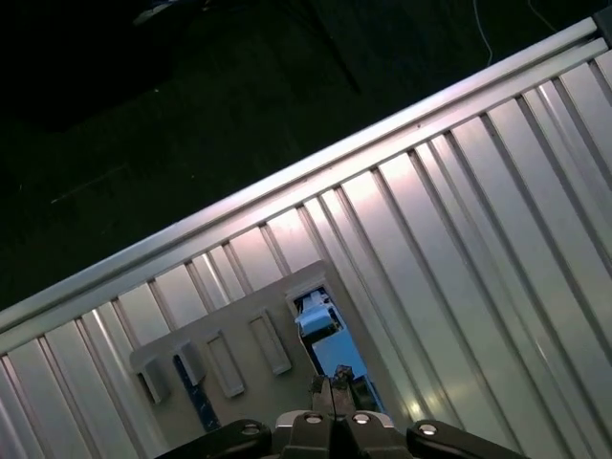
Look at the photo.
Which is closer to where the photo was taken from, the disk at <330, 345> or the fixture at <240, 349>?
the disk

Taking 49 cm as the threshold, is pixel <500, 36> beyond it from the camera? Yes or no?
yes

